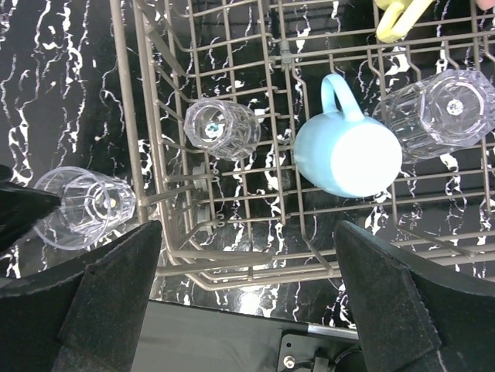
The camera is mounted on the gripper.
1. How far does the pale yellow mug seen at <394, 26> sit to either side of the jaws (cm)?
right by 14.6
2. What's the spacing between the jaw tips and the light blue mug seen at <348, 154> (cm)? Just the number.
12.6
3. How far must you still advance to be level with the pale yellow mug seen at <394, 26> (cm)? Just the number.
23.4
